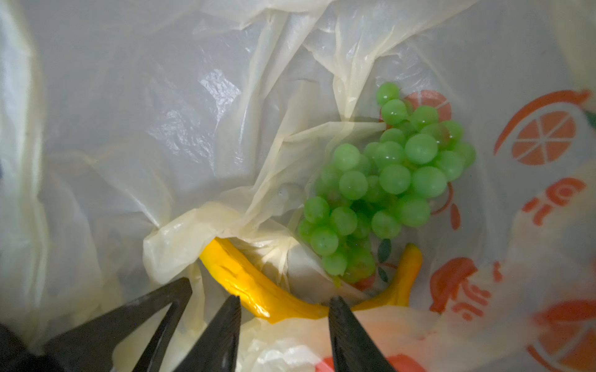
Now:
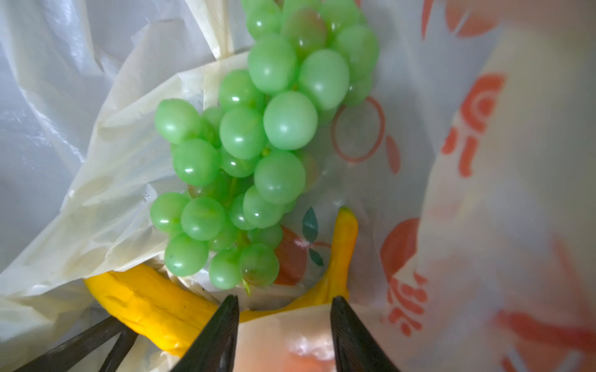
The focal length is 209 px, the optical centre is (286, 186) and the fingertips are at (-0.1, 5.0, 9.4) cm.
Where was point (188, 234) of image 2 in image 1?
[338, 228]
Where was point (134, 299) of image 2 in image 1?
[242, 273]
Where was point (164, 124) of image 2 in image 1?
[343, 157]
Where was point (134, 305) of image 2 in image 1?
[242, 277]
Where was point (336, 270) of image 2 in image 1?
[403, 285]
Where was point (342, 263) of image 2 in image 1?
[408, 281]
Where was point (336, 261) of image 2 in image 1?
[404, 279]
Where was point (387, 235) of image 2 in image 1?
[441, 266]
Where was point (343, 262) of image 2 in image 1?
[409, 280]
